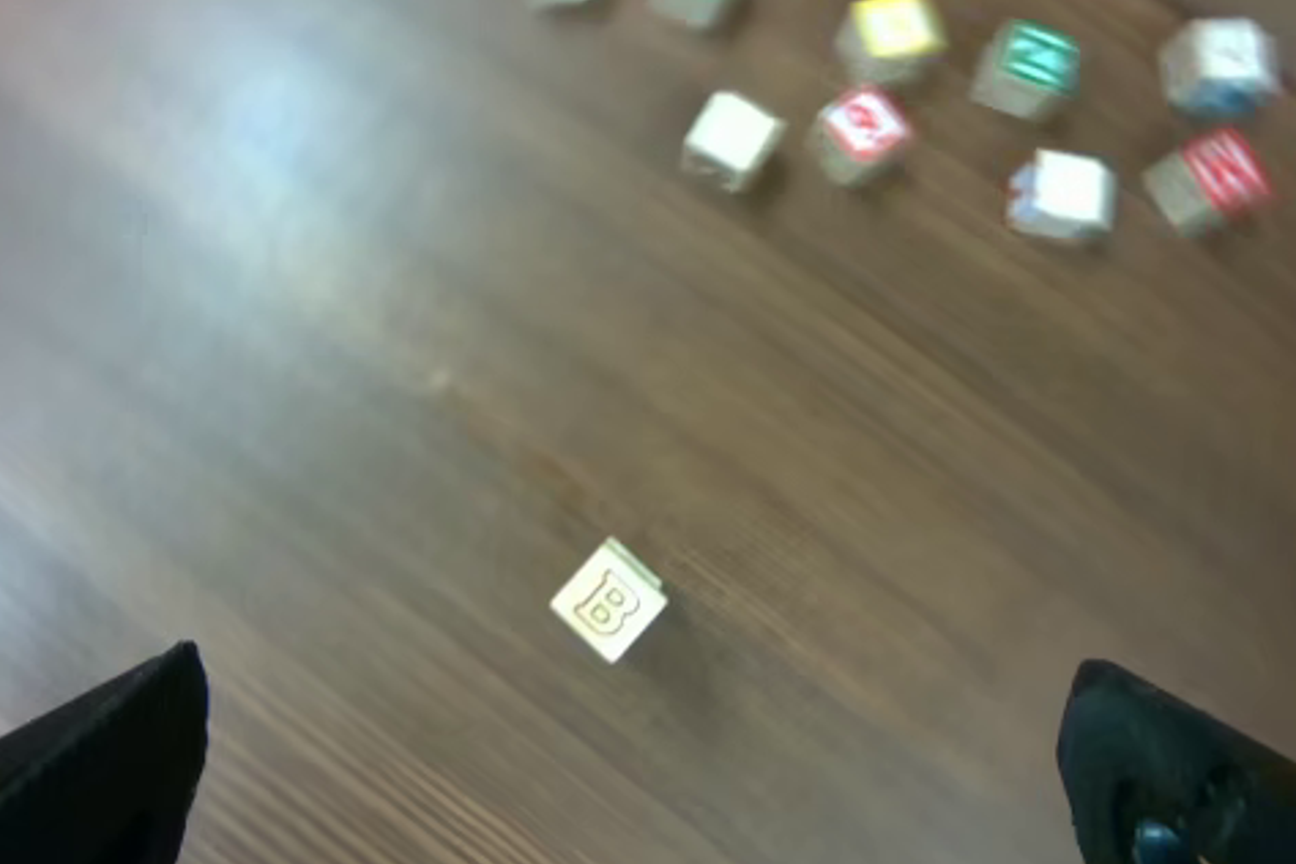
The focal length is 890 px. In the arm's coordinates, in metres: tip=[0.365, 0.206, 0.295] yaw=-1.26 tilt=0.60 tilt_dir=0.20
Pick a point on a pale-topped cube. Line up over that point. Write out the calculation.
Pale-topped cube: at (608, 602)
Going straight down, the gripper lands at: (582, 573)
Offset right in the image ≈ 0.011 m
Offset up in the image ≈ -0.013 m
Image right, in the arm's axes = (cos(yaw), sin(yaw)) = (cos(-1.26), sin(-1.26)) = (0.306, -0.952)
Image up, in the arm's axes = (-sin(yaw), cos(yaw)) = (0.952, 0.306)
Move = offset right · image right + offset up · image up = 0.011 · (0.306, -0.952) + (-0.013) · (0.952, 0.306) = (-0.009, -0.014) m
Target = tip + move = (0.365, 0.206) + (-0.009, -0.014) = (0.356, 0.192) m
Length of the move = √((-0.009)² + (-0.014)²) = 0.017 m
Lined up already (within 0.02 m)? 0.017 < 0.02, so yes
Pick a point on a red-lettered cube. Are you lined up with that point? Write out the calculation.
Red-lettered cube: at (1209, 190)
Going straight down, the gripper lands at: (582, 573)
Offset right in the image ≈ 0.288 m
Offset up in the image ≈ 0.176 m
Image right, in the arm's axes = (cos(yaw), sin(yaw)) = (cos(-1.26), sin(-1.26)) = (0.306, -0.952)
Image up, in the arm's axes = (-sin(yaw), cos(yaw)) = (0.952, 0.306)
Move = offset right · image right + offset up · image up = 0.288 · (0.306, -0.952) + 0.176 · (0.952, 0.306) = (0.256, -0.220) m
Target = tip + move = (0.365, 0.206) + (0.256, -0.220) = (0.621, -0.014) m
Length of the move = √(0.256² + (-0.220)²) = 0.338 m
Lined up (within 0.02 m)? 0.338 ≥ 0.02, so no
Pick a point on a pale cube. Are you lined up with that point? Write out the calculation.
Pale cube: at (1064, 187)
Going straight down, the gripper lands at: (582, 573)
Offset right in the image ≈ 0.218 m
Offset up in the image ≈ 0.175 m
Image right, in the arm's axes = (cos(yaw), sin(yaw)) = (cos(-1.26), sin(-1.26)) = (0.306, -0.952)
Image up, in the arm's axes = (-sin(yaw), cos(yaw)) = (0.952, 0.306)
Move = offset right · image right + offset up · image up = 0.218 · (0.306, -0.952) + 0.175 · (0.952, 0.306) = (0.233, -0.154) m
Target = tip + move = (0.365, 0.206) + (0.233, -0.154) = (0.598, 0.052) m
Length of the move = √(0.233² + (-0.154)²) = 0.279 m
Lined up (within 0.02 m)? 0.279 ≥ 0.02, so no
